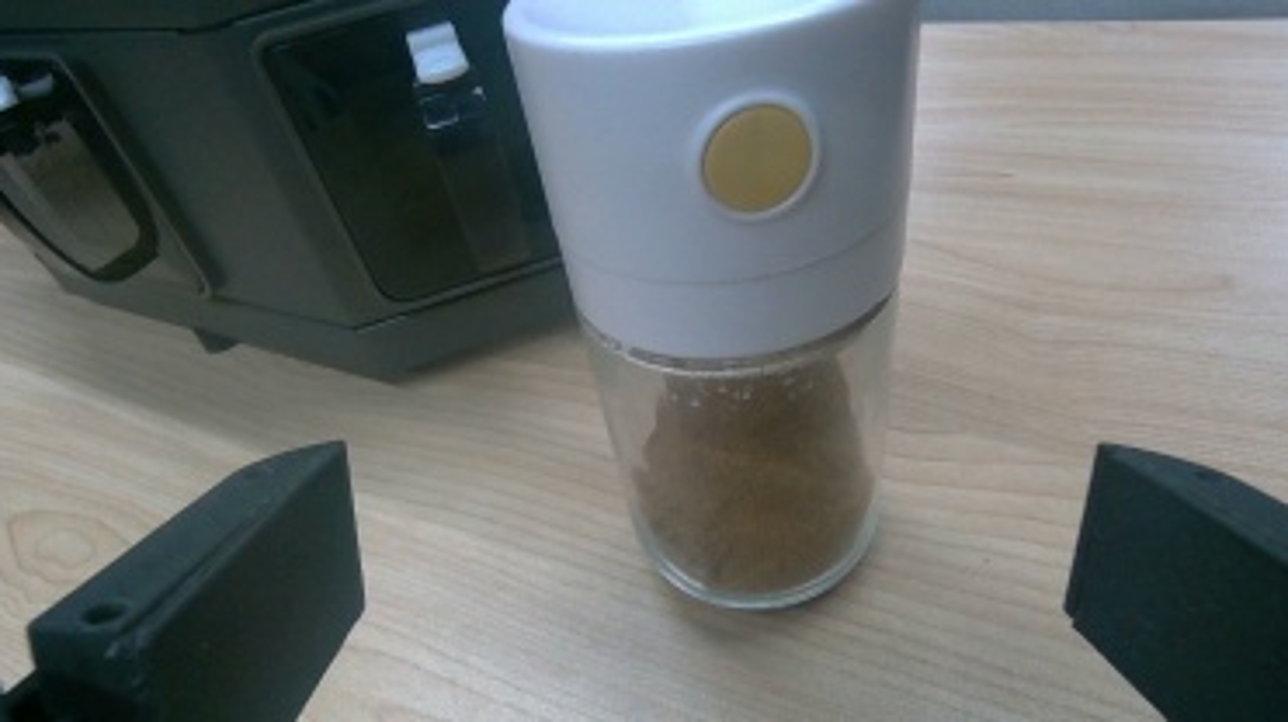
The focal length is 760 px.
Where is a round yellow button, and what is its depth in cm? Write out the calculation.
Pixel: (762, 147)
Opposite edges: (703, 159), (810, 159)
Size in the image = 810 − 703 = 107 px
Real size ≈ 1.4 cm
Distance = focal length × real size / size in the image = 760 × 1.4 / 107 = 9.9 cm
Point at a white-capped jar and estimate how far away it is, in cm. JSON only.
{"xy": [720, 109], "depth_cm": 9.0}
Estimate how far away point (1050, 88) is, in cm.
37.7
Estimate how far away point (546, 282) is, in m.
0.241
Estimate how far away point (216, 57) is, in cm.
18.0
